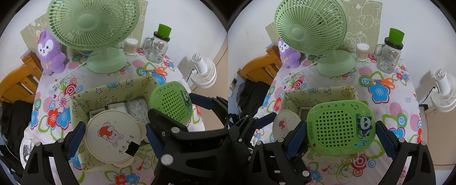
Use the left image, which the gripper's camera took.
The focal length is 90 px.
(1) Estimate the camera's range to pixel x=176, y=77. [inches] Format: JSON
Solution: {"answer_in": 12.7}
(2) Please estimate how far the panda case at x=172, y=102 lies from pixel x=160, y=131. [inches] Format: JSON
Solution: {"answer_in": 2.3}
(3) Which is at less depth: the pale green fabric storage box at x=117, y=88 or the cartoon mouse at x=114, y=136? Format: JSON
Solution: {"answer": "cartoon mouse"}
